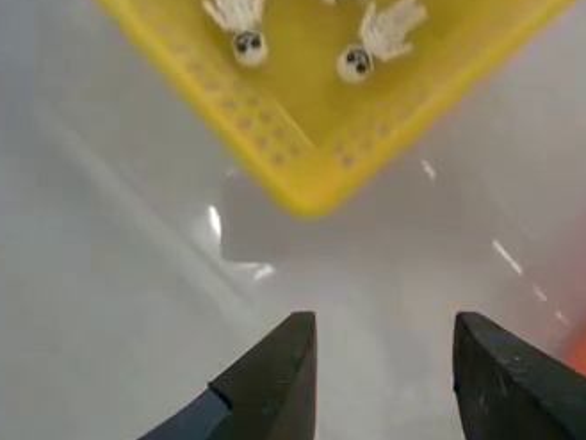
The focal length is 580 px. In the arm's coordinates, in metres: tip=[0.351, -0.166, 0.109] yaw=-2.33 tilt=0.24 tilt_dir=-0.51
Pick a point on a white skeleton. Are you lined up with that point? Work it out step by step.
White skeleton: pixel (234, 9)
Spot straight below the gripper: (391, 261)
Offset right in the picture: about -0.052 m
Offset up in the picture: about 0.086 m
Picture right, in the arm's axes = (cos(yaw), sin(yaw)) = (cos(-2.33), sin(-2.33)) = (-0.688, -0.725)
Picture up, in the arm's axes = (-sin(yaw), cos(yaw)) = (0.725, -0.688)
Move = offset right * picture right + offset up * picture up = -0.052 * (-0.688, -0.725) + 0.086 * (0.725, -0.688) = (0.098, -0.021) m
New position = tip + move = (0.351, -0.166) + (0.098, -0.021) = (0.449, -0.187) m
Length of the move = sqrt(0.098^2 + (-0.021)^2) = 0.100 m
Lined up (within 0.02 m)? 0.100 >= 0.02, so no
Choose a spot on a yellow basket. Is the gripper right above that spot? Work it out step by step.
Yellow basket: pixel (314, 129)
Spot straight below the gripper: (391, 261)
Offset right in the picture: about -0.027 m
Offset up in the picture: about 0.047 m
Picture right, in the arm's axes = (cos(yaw), sin(yaw)) = (cos(-2.33), sin(-2.33)) = (-0.688, -0.725)
Picture up, in the arm's axes = (-sin(yaw), cos(yaw)) = (0.725, -0.688)
Move = offset right * picture right + offset up * picture up = -0.027 * (-0.688, -0.725) + 0.047 * (0.725, -0.688) = (0.053, -0.013) m
New position = tip + move = (0.351, -0.166) + (0.053, -0.013) = (0.404, -0.179) m
Length of the move = sqrt(0.053^2 + (-0.013)^2) = 0.055 m
Lined up (within 0.02 m)? 0.055 >= 0.02, so no
